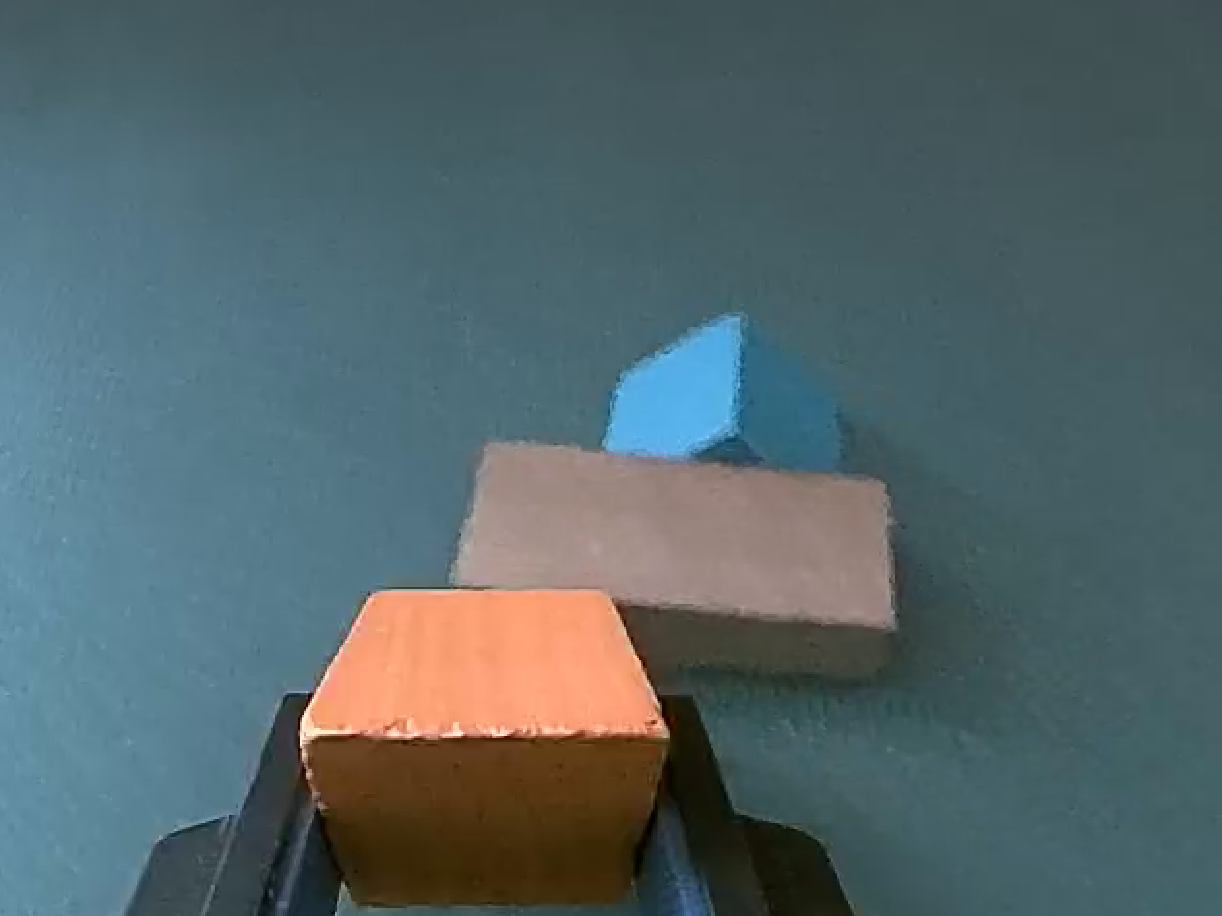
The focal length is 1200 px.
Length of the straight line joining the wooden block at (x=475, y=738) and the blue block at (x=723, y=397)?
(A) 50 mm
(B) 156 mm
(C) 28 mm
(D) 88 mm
(D)
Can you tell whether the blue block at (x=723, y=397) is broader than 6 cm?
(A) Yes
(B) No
(B)
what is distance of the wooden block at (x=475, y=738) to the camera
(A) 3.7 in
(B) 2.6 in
(A)
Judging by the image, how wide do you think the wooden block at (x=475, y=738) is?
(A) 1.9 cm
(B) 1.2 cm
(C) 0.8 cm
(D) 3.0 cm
(D)
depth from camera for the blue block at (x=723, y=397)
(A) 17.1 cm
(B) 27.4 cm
(A)
